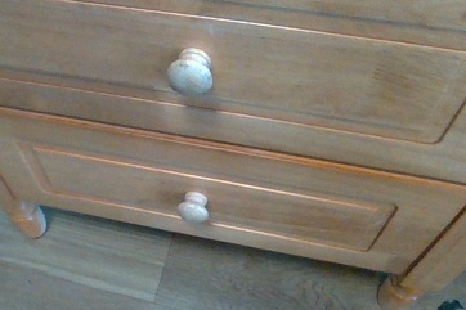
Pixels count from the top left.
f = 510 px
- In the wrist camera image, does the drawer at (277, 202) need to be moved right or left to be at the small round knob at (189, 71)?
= left
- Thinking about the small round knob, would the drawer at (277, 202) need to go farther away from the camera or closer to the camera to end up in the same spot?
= closer
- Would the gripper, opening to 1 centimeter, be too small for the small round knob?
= Yes.
